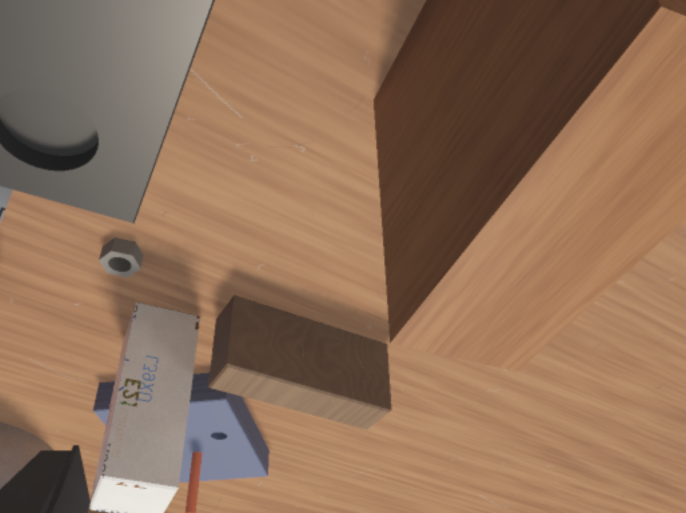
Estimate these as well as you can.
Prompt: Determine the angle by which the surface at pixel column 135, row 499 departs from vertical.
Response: About 90°.

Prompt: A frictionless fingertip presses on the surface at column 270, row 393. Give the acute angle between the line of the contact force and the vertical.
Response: About 0°.

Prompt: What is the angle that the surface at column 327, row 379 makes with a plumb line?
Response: About 0°.

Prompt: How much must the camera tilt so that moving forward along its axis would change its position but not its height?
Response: About 41°.

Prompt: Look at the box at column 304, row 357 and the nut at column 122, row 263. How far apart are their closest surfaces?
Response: About 0.039 m.

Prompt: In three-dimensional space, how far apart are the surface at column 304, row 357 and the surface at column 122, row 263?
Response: About 0.078 m.

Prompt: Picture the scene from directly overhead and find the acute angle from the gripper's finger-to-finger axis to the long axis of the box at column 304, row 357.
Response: About 28°.

